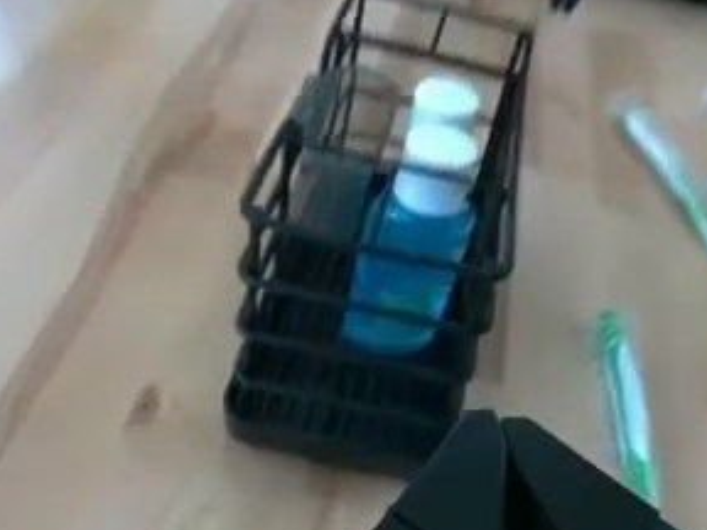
which one closer to camera, the spot at pixel (175,359) or the spot at pixel (217,239)? Tell me briefly.
Answer: Should be the spot at pixel (175,359).
The spot at pixel (408,320) vs the spot at pixel (187,271), which is nearer the lens? Answer in a sentence.
Answer: The spot at pixel (408,320) is in front.
Say whether the spot at pixel (359,506) is located less than 30 inches from the camera that shot this. Yes or no?
Answer: Yes
When you look at this picture and think about how far things are from the camera, which would you say is nearer, the spot at pixel (506,460) or the spot at pixel (212,455)? Answer in a sentence.
Answer: The spot at pixel (506,460) is closer.
what is distance between the spot at pixel (506,460) and the spot at pixel (187,271)
Measure in inches. Tell me briefly.
Answer: Somewhere around 13.2 inches.
